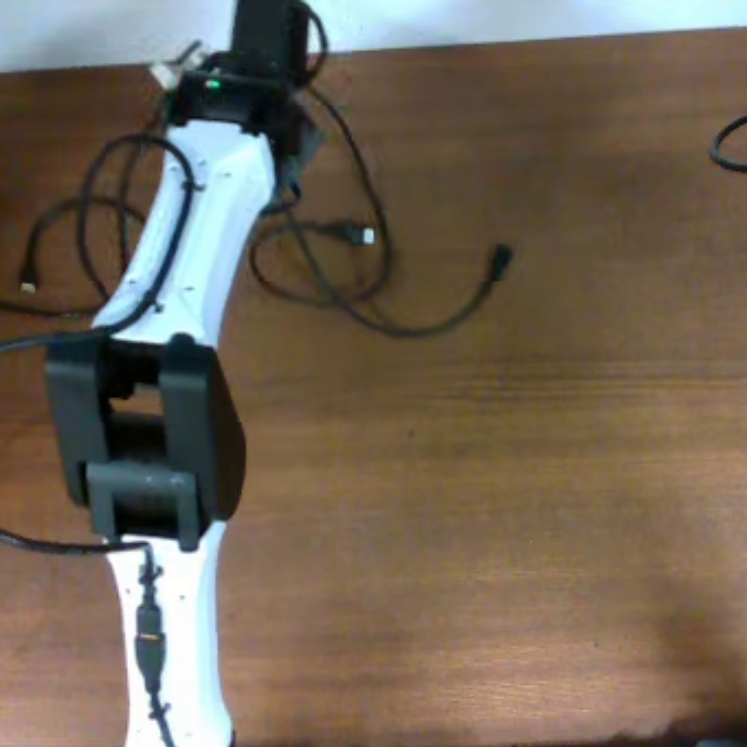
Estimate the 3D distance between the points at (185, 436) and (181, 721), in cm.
21.6
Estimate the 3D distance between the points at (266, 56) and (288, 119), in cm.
7.2
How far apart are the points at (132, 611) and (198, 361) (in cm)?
18.5
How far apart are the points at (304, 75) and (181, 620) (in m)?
0.41
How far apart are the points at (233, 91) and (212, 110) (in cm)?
2.3
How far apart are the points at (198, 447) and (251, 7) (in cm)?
34.4
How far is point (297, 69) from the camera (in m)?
0.75
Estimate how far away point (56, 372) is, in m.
0.55
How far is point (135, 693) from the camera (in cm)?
65.2
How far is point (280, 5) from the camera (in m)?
0.72
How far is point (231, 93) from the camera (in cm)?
66.4
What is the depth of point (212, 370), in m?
0.55
